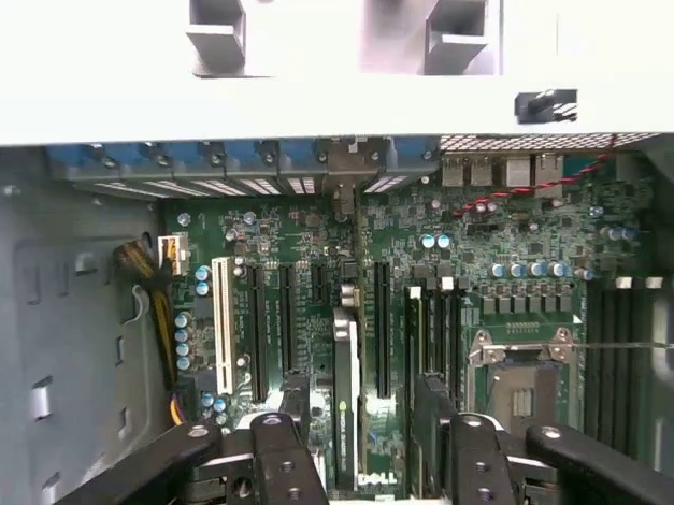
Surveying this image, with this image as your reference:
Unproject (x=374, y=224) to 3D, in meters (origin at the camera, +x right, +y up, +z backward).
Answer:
(0.024, 0.018, -0.276)

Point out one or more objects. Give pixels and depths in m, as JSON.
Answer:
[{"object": "motherboard", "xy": [512, 242], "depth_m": 0.280}, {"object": "gpu", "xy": [346, 403], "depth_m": 0.209}]

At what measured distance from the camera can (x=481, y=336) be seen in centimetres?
28.2

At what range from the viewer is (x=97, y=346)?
19.5cm

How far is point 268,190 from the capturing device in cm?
23.4

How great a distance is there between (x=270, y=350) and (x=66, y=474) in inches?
5.12

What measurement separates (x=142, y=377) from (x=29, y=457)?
95mm

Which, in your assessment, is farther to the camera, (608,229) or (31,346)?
(608,229)

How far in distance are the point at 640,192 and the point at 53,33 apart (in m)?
0.40

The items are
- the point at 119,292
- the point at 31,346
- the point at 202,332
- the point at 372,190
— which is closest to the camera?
the point at 31,346

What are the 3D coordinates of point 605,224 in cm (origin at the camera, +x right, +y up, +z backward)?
(18.1, 1.9, -28.2)

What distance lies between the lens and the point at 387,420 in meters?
0.28

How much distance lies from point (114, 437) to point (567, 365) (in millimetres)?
279

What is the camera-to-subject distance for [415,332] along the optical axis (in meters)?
0.26

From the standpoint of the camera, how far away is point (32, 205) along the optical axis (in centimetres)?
15.2

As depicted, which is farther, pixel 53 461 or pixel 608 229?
pixel 608 229

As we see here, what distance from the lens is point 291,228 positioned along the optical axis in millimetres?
274

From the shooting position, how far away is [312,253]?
0.28 metres
